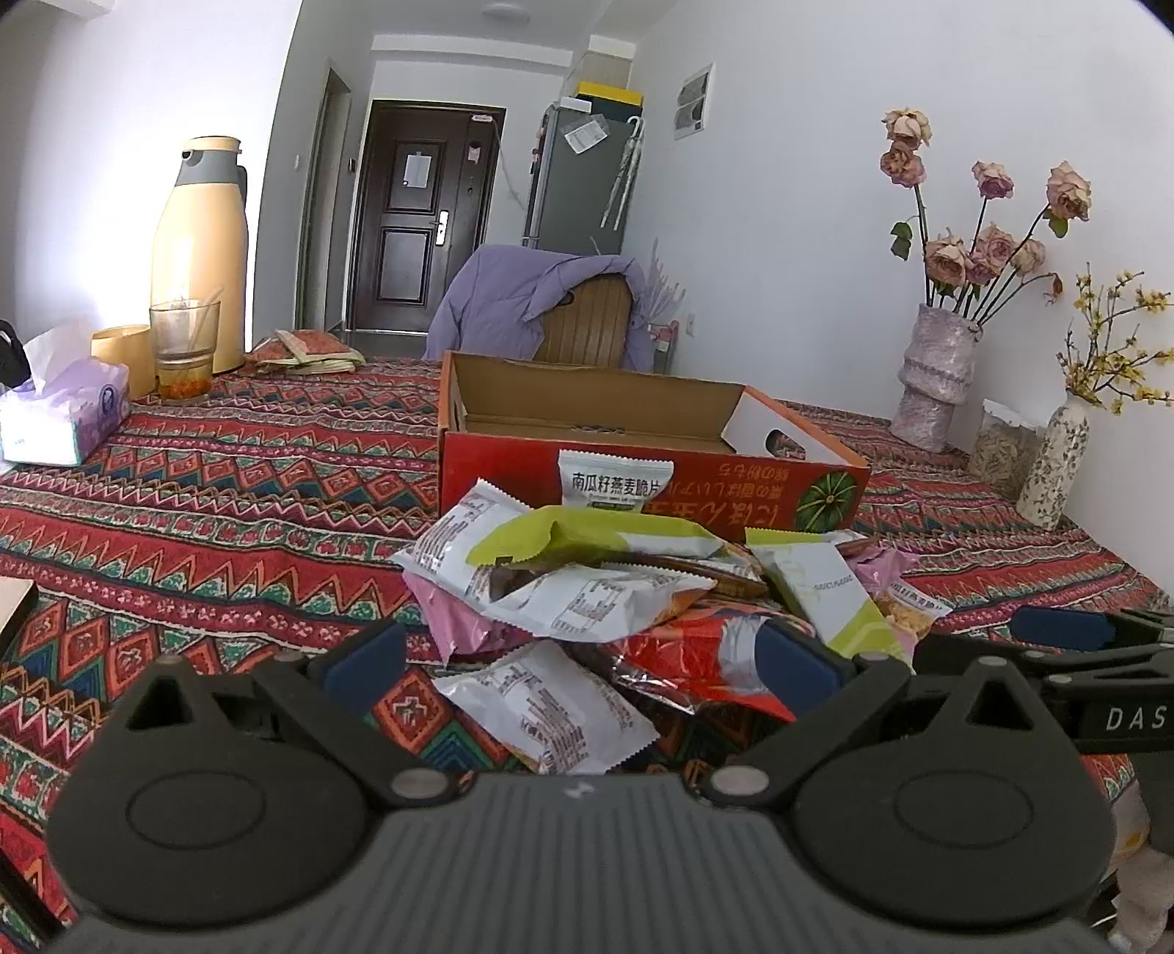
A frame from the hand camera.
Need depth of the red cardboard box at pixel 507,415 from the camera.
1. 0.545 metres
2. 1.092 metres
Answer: 1
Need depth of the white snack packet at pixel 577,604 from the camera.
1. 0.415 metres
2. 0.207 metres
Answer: 2
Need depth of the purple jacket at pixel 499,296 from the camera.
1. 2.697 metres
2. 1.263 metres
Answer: 2
